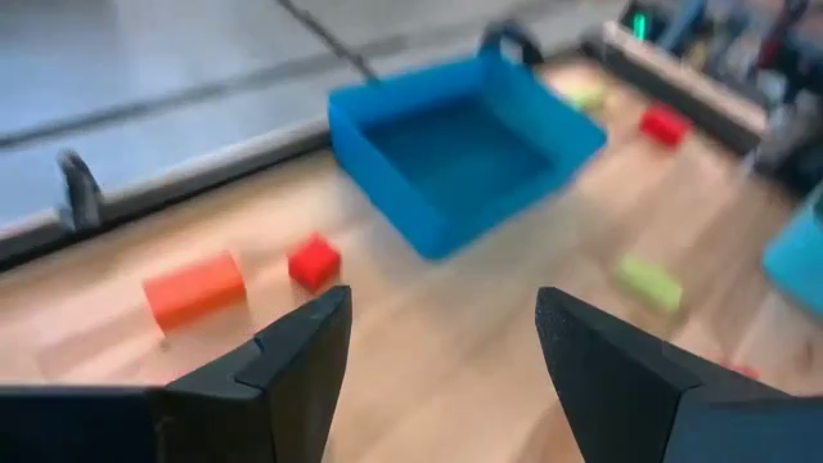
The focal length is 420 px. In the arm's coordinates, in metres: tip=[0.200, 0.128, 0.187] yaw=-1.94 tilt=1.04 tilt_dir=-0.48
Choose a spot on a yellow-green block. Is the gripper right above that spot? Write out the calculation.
Yellow-green block: pixel (641, 275)
Going straight down, the gripper lands: below the picture
Gap right in the picture ≈ 0.249 m
Gap up in the picture ≈ 0.167 m
Picture right, in the arm's axes = (cos(yaw), sin(yaw)) = (cos(-1.94), sin(-1.94)) = (-0.361, -0.933)
Picture up, in the arm's axes = (-sin(yaw), cos(yaw)) = (0.933, -0.361)
Move = gap right · picture right + gap up · picture up = 0.249 · (-0.361, -0.933) + 0.167 · (0.933, -0.361) = (0.066, -0.293) m
Goal = tip + move = (0.200, 0.128) + (0.066, -0.293) = (0.266, -0.165) m
Distance to move = √(0.066² + (-0.293)²) = 0.300 m
Lined up (within 0.02 m)? 0.300 ≥ 0.02, so no
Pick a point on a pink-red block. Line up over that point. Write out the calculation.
Pink-red block: pixel (315, 257)
Going straight down, the gripper lands: below the picture
Gap right in the picture ≈ -0.055 m
Gap up in the picture ≈ 0.135 m
Picture right, in the arm's axes = (cos(yaw), sin(yaw)) = (cos(-1.94), sin(-1.94)) = (-0.361, -0.933)
Picture up, in the arm's axes = (-sin(yaw), cos(yaw)) = (0.933, -0.361)
Move = gap right · picture right + gap up · picture up = -0.055 · (-0.361, -0.933) + 0.135 · (0.933, -0.361) = (0.146, 0.003) m
Goal = tip + move = (0.200, 0.128) + (0.146, 0.003) = (0.346, 0.131) m
Distance to move = √(0.146² + 0.003²) = 0.146 m
Already lined up (within 0.02 m)? 0.146 ≥ 0.02, so no
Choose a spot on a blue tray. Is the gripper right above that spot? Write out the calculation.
Blue tray: pixel (458, 139)
Going straight down, the gripper lands: below the picture
Gap right in the picture ≈ 0.080 m
Gap up in the picture ≈ 0.344 m
Picture right, in the arm's axes = (cos(yaw), sin(yaw)) = (cos(-1.94), sin(-1.94)) = (-0.361, -0.933)
Picture up, in the arm's axes = (-sin(yaw), cos(yaw)) = (0.933, -0.361)
Move = gap right · picture right + gap up · picture up = 0.080 · (-0.361, -0.933) + 0.344 · (0.933, -0.361) = (0.292, -0.199) m
Goal = tip + move = (0.200, 0.128) + (0.292, -0.199) = (0.492, -0.071) m
Distance to move = √(0.292² + (-0.199)²) = 0.353 m
Lined up (within 0.02 m)? 0.353 ≥ 0.02, so no
